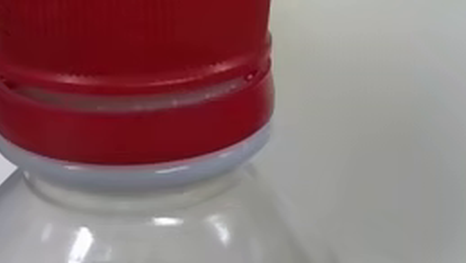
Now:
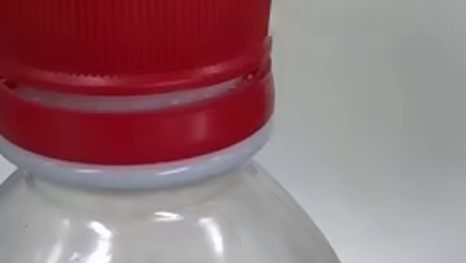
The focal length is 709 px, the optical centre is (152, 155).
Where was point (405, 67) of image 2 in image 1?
[382, 152]
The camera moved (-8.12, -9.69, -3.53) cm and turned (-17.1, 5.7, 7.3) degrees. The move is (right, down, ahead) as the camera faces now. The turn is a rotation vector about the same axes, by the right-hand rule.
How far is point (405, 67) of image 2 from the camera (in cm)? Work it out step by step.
In image 1: (382, 152)
Lens distortion: small
Corrected for the turn = (382, 152) rotated by (17.1, -5.7, -7.3) degrees = (300, -89)
Shift in y = -89 − 67 = -156 px
Pixels from centre = -89 − 155 = -244 px
Depth = (focal length × move down − pixels from centre × move ahead) / shift = (709 × (-9.69) − (-244) × (-3.53)) / (-156) = (-6870.21 − 861.32) / (-156) = -7731.53 / (-156) = 49.6 cm
